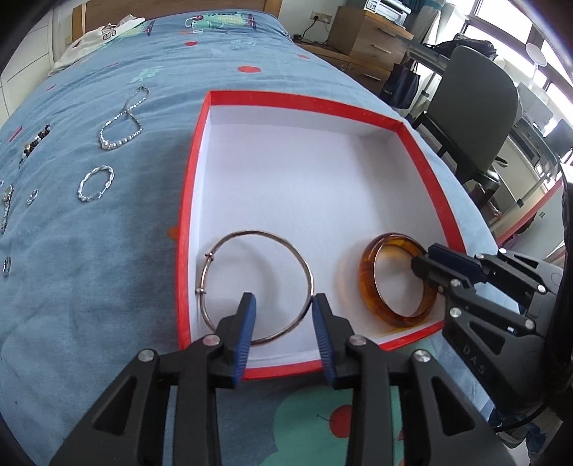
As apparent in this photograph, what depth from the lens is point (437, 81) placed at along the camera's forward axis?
99.8 centimetres

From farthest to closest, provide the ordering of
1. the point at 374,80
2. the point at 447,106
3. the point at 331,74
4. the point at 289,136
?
the point at 374,80 → the point at 447,106 → the point at 331,74 → the point at 289,136

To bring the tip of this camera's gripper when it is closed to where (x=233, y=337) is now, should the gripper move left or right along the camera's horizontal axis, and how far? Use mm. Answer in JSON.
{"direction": "left", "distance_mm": 19}

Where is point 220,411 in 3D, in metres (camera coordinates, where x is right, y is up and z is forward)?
(-0.034, -0.092, 0.089)

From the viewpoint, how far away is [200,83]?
0.805 ft

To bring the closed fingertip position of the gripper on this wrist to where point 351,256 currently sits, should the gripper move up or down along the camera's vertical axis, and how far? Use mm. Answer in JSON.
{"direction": "up", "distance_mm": 24}

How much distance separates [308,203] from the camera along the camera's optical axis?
166mm

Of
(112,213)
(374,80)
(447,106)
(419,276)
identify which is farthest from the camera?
(374,80)

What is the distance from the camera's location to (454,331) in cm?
8.2

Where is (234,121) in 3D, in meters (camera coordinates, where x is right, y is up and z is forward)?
(-0.047, 0.114, 0.184)

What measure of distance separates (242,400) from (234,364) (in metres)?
0.05

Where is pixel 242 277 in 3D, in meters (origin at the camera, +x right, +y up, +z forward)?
(-0.024, -0.022, 0.130)

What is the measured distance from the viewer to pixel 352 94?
1.048ft

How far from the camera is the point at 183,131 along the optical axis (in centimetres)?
18.0

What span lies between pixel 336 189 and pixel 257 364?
0.14 metres

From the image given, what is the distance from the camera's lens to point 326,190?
176 mm

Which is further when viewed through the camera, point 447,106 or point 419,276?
point 447,106

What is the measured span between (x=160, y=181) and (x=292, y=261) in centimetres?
11.6

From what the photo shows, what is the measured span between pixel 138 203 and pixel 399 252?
0.670ft

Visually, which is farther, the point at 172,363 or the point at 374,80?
the point at 374,80

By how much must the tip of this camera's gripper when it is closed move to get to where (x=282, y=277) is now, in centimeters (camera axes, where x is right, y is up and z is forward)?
(0.0, 1.2, 0.5)

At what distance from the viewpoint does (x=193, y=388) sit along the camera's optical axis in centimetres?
5.2

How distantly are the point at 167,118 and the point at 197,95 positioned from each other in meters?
0.07

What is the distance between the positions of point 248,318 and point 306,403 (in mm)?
61

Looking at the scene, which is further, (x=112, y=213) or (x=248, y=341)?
(x=112, y=213)

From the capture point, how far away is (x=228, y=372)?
6.6 cm

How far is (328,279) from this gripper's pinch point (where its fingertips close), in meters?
0.03
